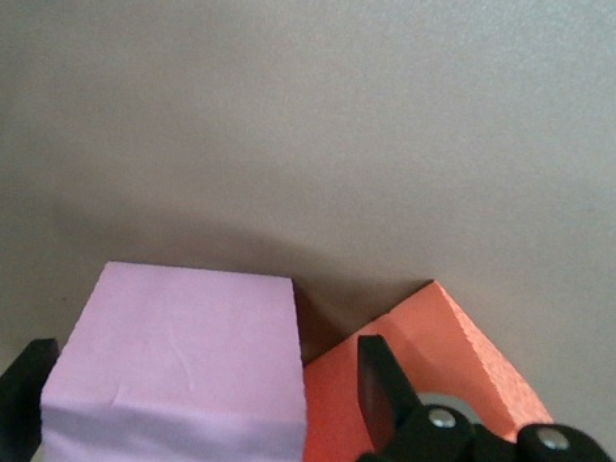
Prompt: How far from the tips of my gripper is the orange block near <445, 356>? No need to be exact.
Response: 0.07 metres

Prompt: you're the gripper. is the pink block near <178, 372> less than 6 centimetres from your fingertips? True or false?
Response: True

